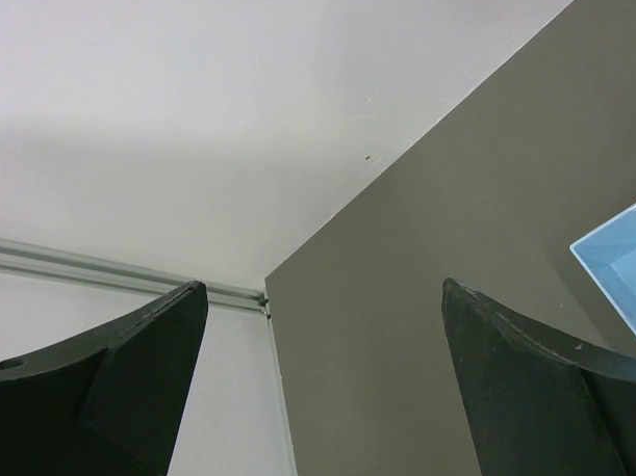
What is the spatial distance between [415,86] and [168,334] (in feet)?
1.370

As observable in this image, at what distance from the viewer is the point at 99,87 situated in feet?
1.244

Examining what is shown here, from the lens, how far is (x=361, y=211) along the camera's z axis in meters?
0.560

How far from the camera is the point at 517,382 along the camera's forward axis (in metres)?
0.090

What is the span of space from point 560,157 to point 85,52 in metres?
0.438

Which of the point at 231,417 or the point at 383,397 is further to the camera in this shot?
the point at 231,417

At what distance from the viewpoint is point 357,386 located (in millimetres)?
490

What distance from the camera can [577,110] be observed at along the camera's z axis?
0.372 meters

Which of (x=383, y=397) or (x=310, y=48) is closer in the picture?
(x=310, y=48)

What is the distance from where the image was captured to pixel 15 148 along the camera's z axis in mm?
410

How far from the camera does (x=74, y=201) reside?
1.576 feet

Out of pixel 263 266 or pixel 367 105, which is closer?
pixel 367 105

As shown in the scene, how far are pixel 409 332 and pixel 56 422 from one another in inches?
16.51

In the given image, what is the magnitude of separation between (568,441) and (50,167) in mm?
510

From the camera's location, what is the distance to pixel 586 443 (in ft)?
0.217

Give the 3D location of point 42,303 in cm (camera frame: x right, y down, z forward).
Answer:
(-35.1, 8.4, 51.4)

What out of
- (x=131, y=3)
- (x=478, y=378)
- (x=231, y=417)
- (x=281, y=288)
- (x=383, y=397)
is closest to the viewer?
(x=478, y=378)

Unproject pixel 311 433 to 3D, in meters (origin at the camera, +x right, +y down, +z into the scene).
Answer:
(-0.008, 0.257, 0.530)

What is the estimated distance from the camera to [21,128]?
396mm

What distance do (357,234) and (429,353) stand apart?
0.630 feet

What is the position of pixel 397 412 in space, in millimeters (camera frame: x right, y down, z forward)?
(86, 190, 440)

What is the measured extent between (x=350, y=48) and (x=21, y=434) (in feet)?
1.348

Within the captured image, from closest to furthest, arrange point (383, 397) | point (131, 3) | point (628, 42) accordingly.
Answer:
point (131, 3), point (628, 42), point (383, 397)
